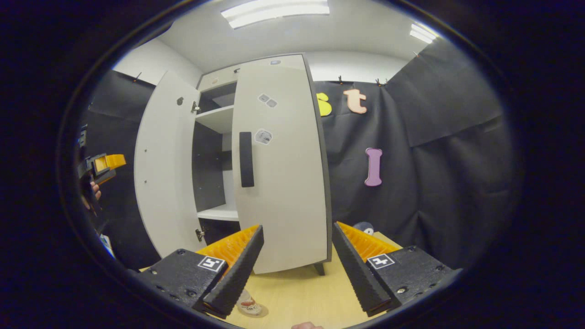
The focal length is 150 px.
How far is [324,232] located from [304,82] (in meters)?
0.592

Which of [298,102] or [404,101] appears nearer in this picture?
[298,102]

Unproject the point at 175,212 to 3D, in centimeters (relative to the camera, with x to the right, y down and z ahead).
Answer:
(-38.9, 16.8, 34.6)

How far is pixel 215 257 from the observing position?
7.8 centimetres

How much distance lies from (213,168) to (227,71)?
0.530 meters

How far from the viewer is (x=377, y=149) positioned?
35.73 inches

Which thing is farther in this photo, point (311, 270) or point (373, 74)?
point (373, 74)

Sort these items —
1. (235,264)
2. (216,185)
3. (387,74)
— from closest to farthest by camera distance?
(235,264) → (216,185) → (387,74)

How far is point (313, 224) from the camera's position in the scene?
421mm

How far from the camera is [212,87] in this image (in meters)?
0.467

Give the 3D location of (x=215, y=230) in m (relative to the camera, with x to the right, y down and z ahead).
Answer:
(-0.361, 0.334, 0.558)

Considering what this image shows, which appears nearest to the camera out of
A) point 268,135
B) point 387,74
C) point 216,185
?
point 268,135

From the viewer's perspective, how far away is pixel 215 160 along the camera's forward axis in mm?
667

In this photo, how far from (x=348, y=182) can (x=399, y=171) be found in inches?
16.74

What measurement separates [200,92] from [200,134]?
0.229 meters

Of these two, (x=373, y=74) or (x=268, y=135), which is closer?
(x=268, y=135)

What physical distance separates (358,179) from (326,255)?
0.661 metres

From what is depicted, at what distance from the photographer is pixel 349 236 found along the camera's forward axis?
0.378 feet

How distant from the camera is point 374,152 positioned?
2.992 feet

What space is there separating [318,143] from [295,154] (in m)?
0.087

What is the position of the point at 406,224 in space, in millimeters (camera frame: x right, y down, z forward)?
(931, 529, 849)

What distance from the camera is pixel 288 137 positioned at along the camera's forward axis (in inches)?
16.19

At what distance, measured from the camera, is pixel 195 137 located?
1.619 ft
